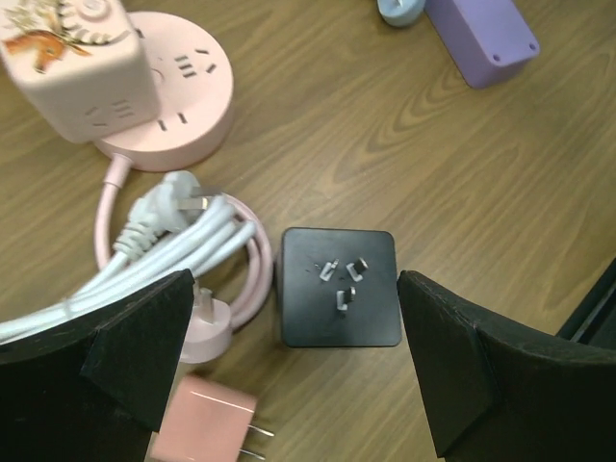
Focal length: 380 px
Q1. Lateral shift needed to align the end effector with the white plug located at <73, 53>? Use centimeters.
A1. Estimate: 9.8 centimeters to the left.

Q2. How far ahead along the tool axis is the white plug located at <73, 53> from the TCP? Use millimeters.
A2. It's 84 millimeters.

